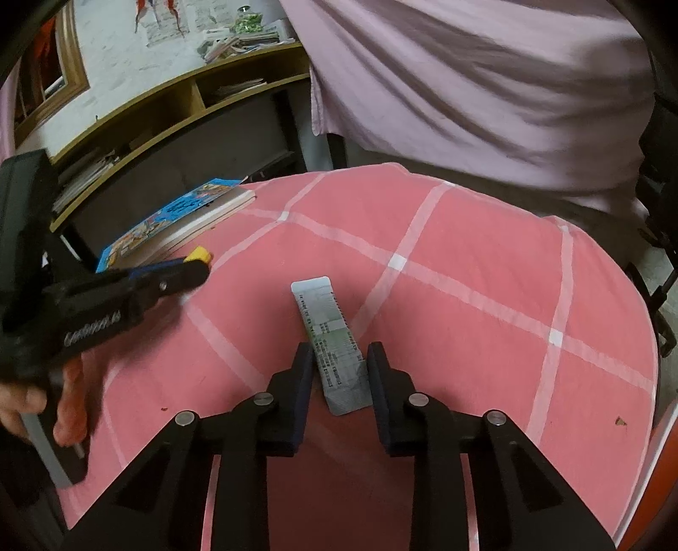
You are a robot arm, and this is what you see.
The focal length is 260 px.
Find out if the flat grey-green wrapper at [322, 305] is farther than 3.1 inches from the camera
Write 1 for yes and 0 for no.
1
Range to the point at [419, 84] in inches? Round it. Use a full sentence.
Relative to the camera, the point at [419, 84] sits at a depth of 24 inches.
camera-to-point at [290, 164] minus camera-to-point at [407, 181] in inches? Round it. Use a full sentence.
Along the optical axis, the point at [290, 164] lies beyond the point at [407, 181] by 42 inches.
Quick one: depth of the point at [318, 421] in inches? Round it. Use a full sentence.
The camera is separated from the point at [318, 421] by 4 inches.
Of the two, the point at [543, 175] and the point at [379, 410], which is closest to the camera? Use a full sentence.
In this photo, of the point at [543, 175] and the point at [379, 410], the one closer to the camera is the point at [379, 410].
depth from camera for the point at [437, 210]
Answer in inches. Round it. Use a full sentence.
The point at [437, 210] lies at roughly 6 inches from the camera.
